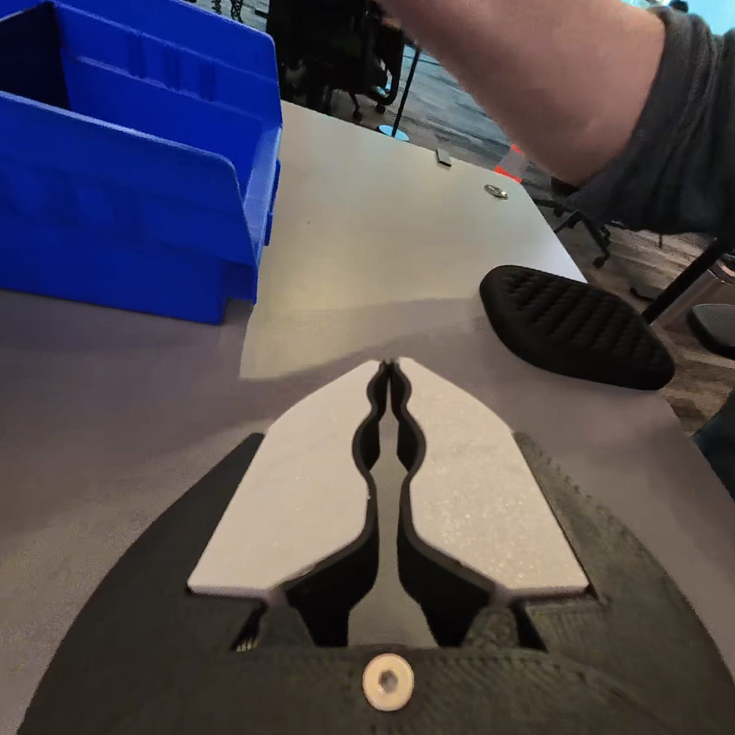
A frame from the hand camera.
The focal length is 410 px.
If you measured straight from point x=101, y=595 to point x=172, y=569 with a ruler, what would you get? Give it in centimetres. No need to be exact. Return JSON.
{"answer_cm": 1}
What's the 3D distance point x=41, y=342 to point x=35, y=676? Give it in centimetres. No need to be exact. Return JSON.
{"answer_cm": 15}
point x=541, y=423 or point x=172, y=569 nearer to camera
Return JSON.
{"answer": "point x=172, y=569"}
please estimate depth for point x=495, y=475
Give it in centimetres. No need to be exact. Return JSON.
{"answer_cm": 8}
